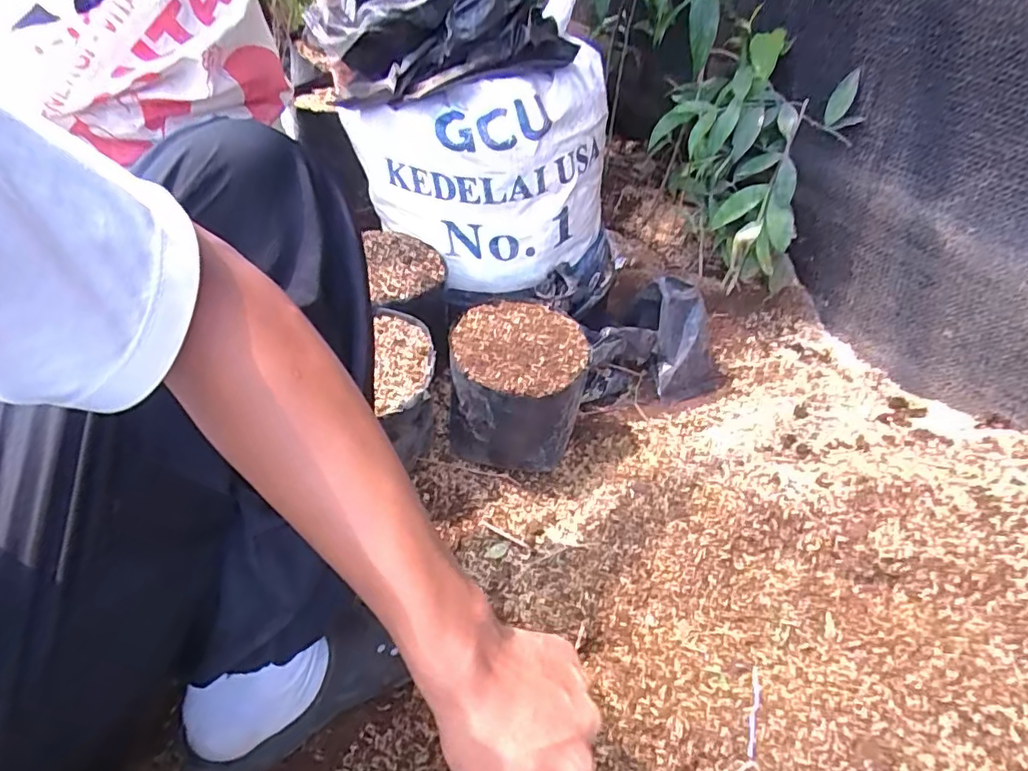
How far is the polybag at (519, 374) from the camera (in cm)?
72.3
